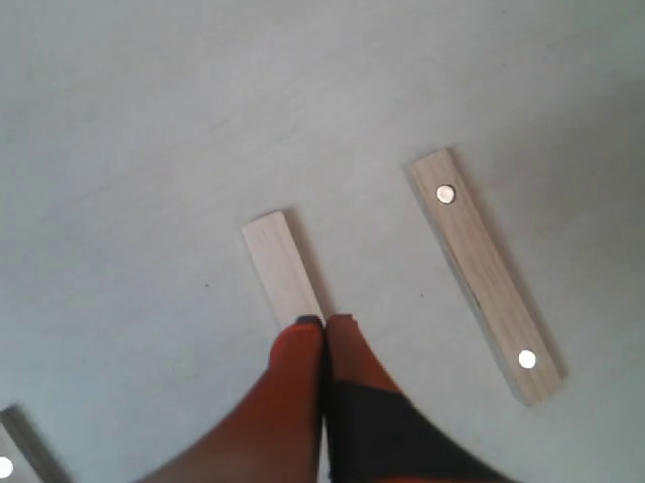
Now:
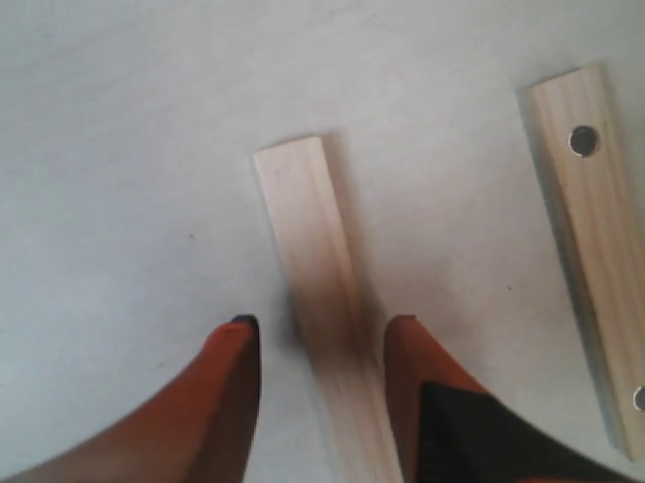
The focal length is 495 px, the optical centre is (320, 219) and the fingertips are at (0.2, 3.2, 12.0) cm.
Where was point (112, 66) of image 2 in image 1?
[143, 184]
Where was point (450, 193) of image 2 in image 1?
[371, 237]
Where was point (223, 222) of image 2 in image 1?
[225, 273]
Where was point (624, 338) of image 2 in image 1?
[501, 317]
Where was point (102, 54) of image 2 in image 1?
[135, 177]
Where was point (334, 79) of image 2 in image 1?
[286, 175]
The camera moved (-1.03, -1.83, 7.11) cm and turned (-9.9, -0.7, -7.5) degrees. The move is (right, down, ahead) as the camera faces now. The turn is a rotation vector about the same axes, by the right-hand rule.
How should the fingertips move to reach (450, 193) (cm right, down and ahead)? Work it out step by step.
In image 1: (371, 237)
Lens distortion: small
With the camera's turn undone = (371, 237) rotated by (9.9, 0.7, 7.5) degrees = (380, 158)
Disparity in x = 380 - 450 = -70 px
Pixels from centre = 380 - 320 = 60 px
Depth = (focal length * move right - pixels from centre * move ahead) / disparity = (495 * (-1.03) - 60 * 7.11) / (-70) = (-509.85 - 426.6) / (-70) = -936.45 / (-70) = 13.4 cm
Right of the camera = (x - centre x) * depth / focal length = (450 - 320) * 13.4 / 495 = 3.5 cm
Down from the camera = (y - centre y) * depth / focal length = (193 - 219) * 13.4 / 495 = -0.7 cm
Offset = (right, down, depth) - fingertips = (3.5, -0.7, 13.4) - (0.2, 3.2, 12.0) = (3.3, -3.9, 1.4) cm
If I closed now, would that point be between the fingertips? no
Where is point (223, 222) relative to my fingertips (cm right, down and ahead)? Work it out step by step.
In image 1: (225, 273)
Lens distortion: small
With the camera's turn undone = (225, 273) rotated by (9.9, 0.7, 7.5) degrees = (231, 175)
Disparity in y = 175 - 222 = -47 px
Pixels from centre = 175 - 219 = -44 px
Depth = (focal length * move down - pixels from centre * move ahead) / disparity = (495 * (-1.83) - (-44) * 7.11) / (-47) = (-905.85 - (-312.84)) / (-47) = -593.01 / (-47) = 12.6 cm
Right of the camera = (x - centre x) * depth / focal length = (223 - 320) * 12.6 / 495 = -2.5 cm
Down from the camera = (y - centre y) * depth / focal length = (222 - 219) * 12.6 / 495 = 0.1 cm
Offset = (right, down, depth) - fingertips = (-2.5, 0.1, 12.6) - (0.2, 3.2, 12.0) = (-2.7, -3.1, 0.6) cm
If I closed now, would that point be between the fingertips? no
